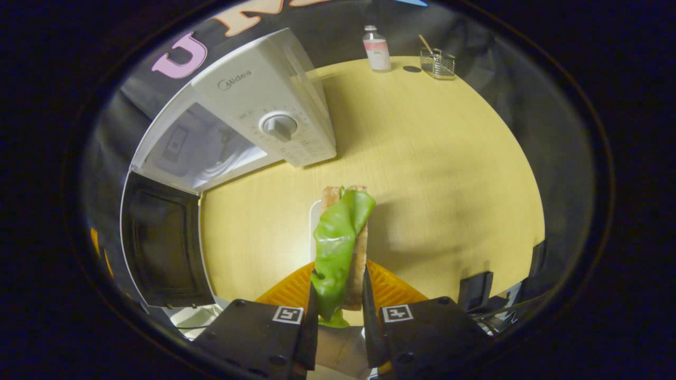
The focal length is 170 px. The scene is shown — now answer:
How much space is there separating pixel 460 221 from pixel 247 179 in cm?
41.9

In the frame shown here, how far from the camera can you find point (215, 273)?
298 millimetres

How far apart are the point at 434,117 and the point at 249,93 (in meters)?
0.323

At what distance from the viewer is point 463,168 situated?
0.227 metres

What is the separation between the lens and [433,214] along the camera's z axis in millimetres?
225

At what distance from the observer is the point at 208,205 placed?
0.362 metres

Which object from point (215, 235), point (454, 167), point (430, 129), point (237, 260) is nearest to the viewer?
point (454, 167)

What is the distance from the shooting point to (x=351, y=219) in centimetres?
12.2

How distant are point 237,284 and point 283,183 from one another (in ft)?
0.896

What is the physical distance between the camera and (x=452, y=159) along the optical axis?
0.237m

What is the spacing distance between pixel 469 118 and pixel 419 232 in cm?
29.9

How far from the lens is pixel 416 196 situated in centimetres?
23.9

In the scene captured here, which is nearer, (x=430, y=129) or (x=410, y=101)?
(x=430, y=129)

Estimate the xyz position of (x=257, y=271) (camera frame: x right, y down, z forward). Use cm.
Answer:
(-15.3, 16.6, 27.1)

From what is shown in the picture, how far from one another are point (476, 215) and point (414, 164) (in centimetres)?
14.4

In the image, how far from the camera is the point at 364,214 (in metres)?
0.124

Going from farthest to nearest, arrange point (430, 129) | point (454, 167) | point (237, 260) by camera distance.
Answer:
point (237, 260), point (430, 129), point (454, 167)

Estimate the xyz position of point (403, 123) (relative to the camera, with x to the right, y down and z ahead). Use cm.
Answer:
(12.7, -15.5, 28.0)

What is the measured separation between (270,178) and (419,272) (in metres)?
0.326

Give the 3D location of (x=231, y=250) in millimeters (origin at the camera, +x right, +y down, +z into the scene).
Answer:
(-232, 137, 302)

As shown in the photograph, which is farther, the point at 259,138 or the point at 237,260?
the point at 237,260

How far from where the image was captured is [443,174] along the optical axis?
23.5 centimetres

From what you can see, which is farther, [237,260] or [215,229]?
[215,229]
